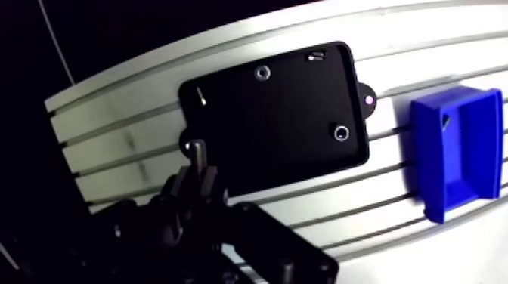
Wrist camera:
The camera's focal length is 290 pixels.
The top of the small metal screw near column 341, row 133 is 1.6 cm above the table.
